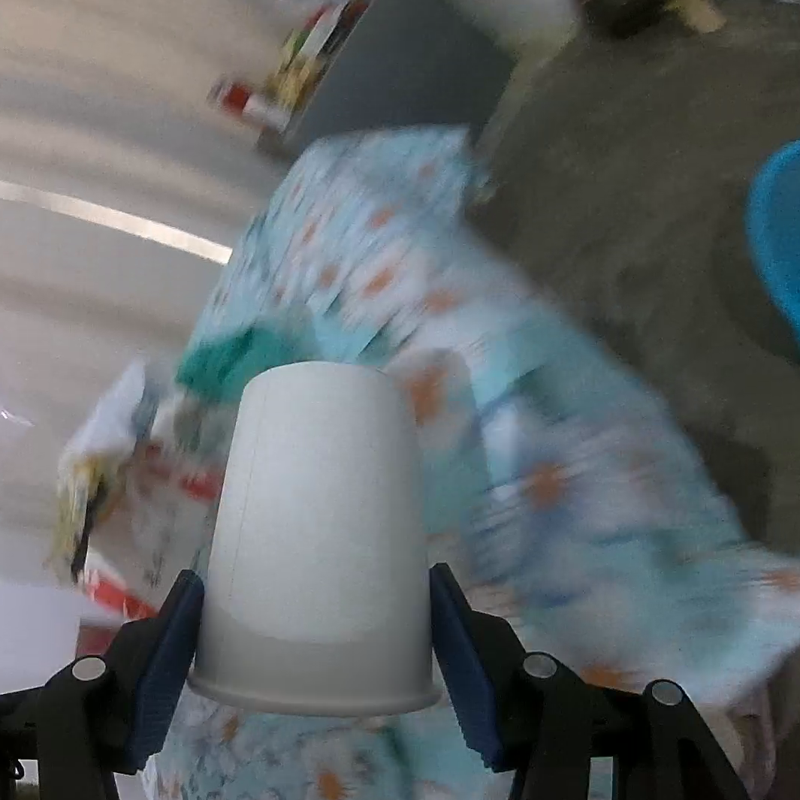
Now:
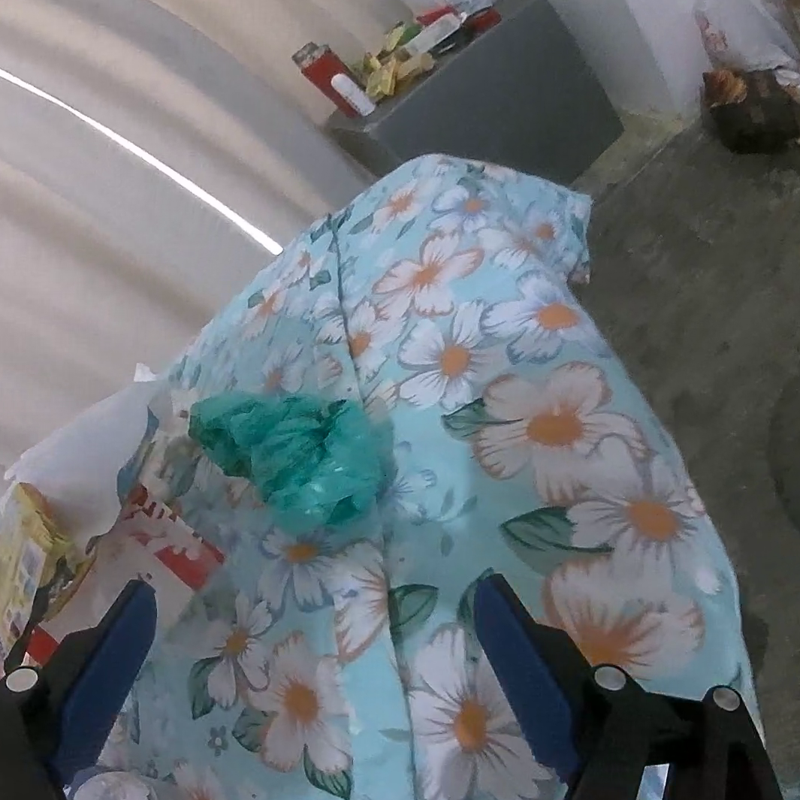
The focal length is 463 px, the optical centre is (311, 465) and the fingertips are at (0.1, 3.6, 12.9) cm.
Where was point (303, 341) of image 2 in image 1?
[245, 312]
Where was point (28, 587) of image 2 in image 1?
[80, 511]
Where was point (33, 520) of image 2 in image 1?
[79, 466]
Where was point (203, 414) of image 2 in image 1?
[181, 370]
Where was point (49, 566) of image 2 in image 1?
[92, 489]
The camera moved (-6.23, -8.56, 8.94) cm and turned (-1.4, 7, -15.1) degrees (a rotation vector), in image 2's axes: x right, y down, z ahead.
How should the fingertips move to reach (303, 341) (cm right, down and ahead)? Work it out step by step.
Match in image 1: (245, 312)
Lens distortion: small
With the camera's turn undone = (245, 312) rotated by (1.4, -7, 15.1) degrees = (231, 276)
Shift in x = 231 - 303 = -72 px
Pixels from centre = 231 - 311 = -80 px
Depth = (focal length * move right - pixels from centre * move ahead) / shift = (463 * (-6.23) - (-80) * 8.94) / (-72) = (-2884.49 - (-715.2)) / (-72) = -2169.29 / (-72) = 30.1 cm
Right of the camera ≈ -0.6 cm
Down from the camera ≈ -8.2 cm
From the fingertips = (right, down, depth) - fingertips = (-0.6, -8.2, 30.1) - (0.1, 3.6, 12.9) = (-0.7, -11.8, 17.2) cm
Would the fingertips close on that exact spot? no
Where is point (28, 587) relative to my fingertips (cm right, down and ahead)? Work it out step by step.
Match in image 1: (80, 511)
Lens distortion: too large to triangulate
Depth by eye ≈ 19.0 cm
Right of the camera ≈ -13.8 cm
Down from the camera ≈ 6.0 cm
From the fingertips = (right, down, depth) - fingertips = (-13.8, 6.0, 19.0) - (0.1, 3.6, 12.9) = (-13.9, 2.4, 6.1) cm
Would the fingertips close on that exact spot? no
